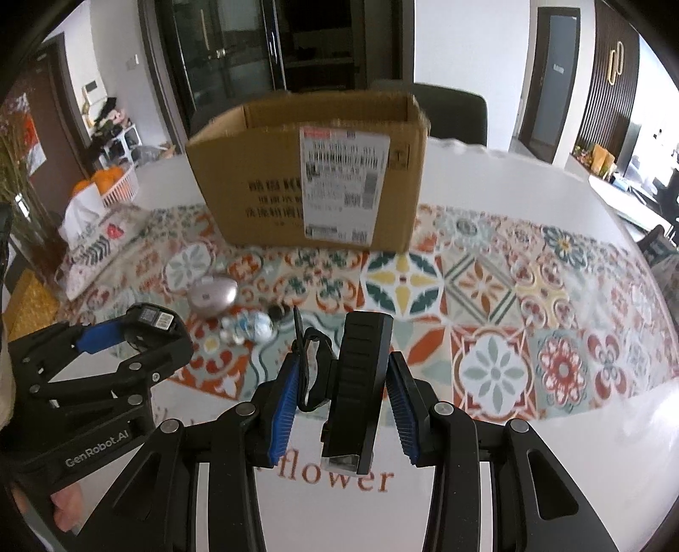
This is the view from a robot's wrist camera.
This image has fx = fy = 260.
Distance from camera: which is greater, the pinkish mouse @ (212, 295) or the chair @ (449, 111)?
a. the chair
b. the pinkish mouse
a.
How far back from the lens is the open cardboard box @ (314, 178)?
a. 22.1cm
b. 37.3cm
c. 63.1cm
a.
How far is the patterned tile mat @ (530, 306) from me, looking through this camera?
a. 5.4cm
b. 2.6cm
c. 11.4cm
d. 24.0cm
d.
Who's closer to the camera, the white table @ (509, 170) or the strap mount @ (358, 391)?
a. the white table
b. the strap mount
b.
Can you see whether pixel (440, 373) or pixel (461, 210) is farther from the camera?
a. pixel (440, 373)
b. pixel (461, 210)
b.
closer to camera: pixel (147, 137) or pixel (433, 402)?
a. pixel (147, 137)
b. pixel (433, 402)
b.
